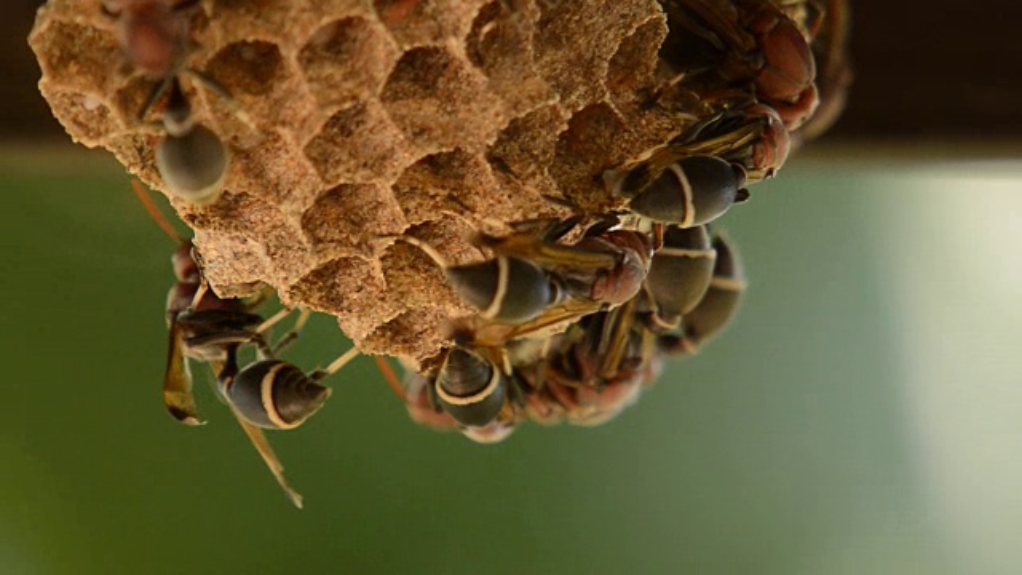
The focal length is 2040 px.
The wasp at [222, 348] is how far from the empty nest cell at [441, 101]?
1: 3.8 cm
2: 2.1 cm
Answer: 2: 2.1 cm
please estimate depth for the empty nest cell at [441, 101]
1: 9.2 cm
2: 29.8 cm
3: 13.6 cm
4: 20.2 cm
Answer: 1: 9.2 cm
What is the depth value of the wasp at [222, 348]?
1: 16.2 cm
2: 10.5 cm
3: 38.5 cm
4: 25.0 cm
Answer: 2: 10.5 cm
Camera distance of the surface at [562, 5]?
1: 2.4 cm
2: 3.7 cm
3: 5.9 cm
4: 9.2 cm
Answer: 4: 9.2 cm
Find the distance between the surface at [548, 31] and the camera.
1: 9.3 cm
2: 18.7 cm
Answer: 1: 9.3 cm
What depth would a depth sensor at the camera report for the surface at [379, 96]?
1: 14.7 cm
2: 9.1 cm
Answer: 2: 9.1 cm
